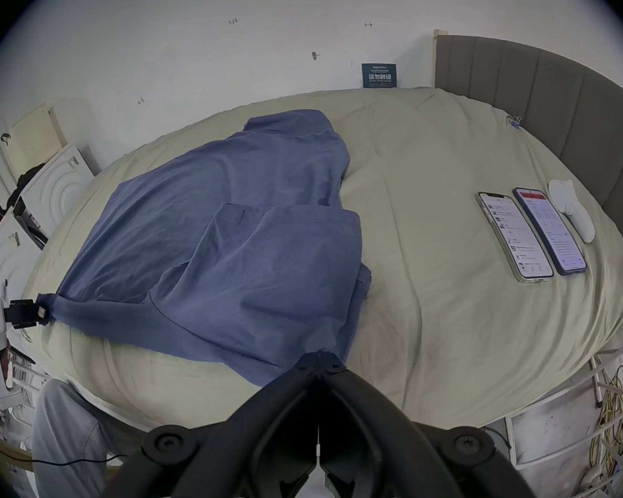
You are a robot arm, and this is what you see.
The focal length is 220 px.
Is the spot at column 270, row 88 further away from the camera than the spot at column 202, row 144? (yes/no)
yes
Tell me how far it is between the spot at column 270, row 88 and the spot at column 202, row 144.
~0.629 m
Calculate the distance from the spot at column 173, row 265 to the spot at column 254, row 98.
~1.048 m
